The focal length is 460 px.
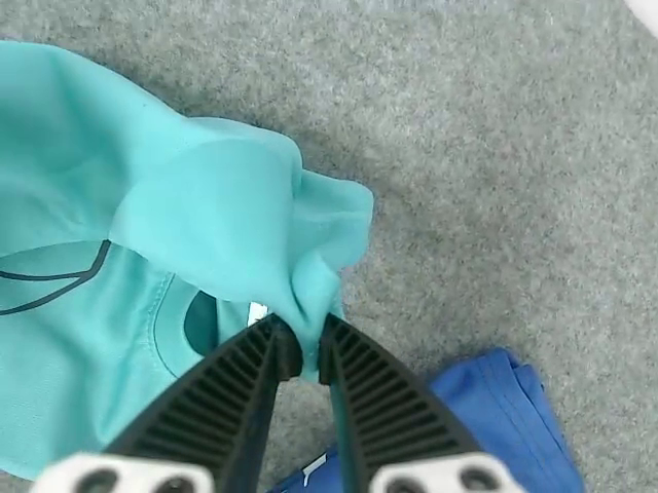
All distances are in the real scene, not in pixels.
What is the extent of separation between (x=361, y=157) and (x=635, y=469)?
309 mm

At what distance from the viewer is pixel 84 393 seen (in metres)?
0.204

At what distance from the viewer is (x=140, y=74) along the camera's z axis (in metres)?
0.229

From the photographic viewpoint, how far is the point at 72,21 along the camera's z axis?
22.0cm

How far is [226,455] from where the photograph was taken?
84 mm

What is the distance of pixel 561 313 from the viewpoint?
309mm

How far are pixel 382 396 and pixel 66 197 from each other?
155mm

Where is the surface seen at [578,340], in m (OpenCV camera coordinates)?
(0.162, 0.063, 0.315)

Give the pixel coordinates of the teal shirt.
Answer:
(206, 205)

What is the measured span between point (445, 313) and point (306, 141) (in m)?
0.134

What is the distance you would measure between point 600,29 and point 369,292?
0.225 meters

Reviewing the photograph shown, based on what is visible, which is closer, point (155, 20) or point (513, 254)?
point (155, 20)

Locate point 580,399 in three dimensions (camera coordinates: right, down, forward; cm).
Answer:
(16.6, 10.5, 32.0)

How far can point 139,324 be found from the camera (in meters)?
0.211

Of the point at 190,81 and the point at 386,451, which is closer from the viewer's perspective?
the point at 386,451

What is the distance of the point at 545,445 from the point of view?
28.5cm

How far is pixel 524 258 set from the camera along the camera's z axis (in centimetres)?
29.8
